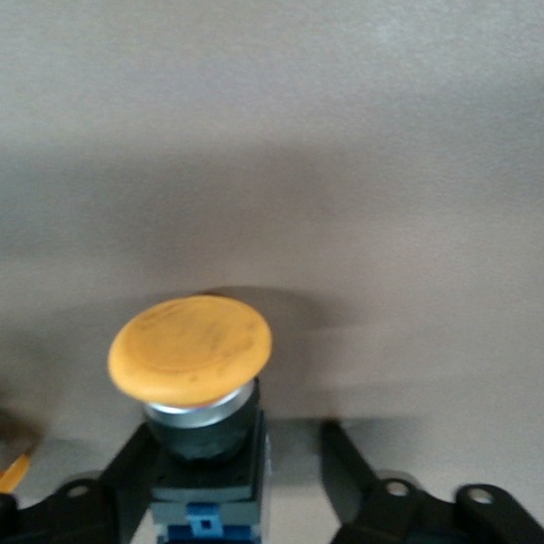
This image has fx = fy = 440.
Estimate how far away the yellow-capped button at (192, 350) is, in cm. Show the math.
True span ≈ 3.9 cm
Edges: (109, 366), (271, 336)
Span in pixels = √((271 - 109)² + (366 - 336)²) = 165 px
Distance = focal length · true span / span in pixels = 440 · 3.9 / 165 = 10.4 cm
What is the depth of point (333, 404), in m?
0.144
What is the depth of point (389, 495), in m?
0.108
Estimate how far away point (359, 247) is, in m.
0.123
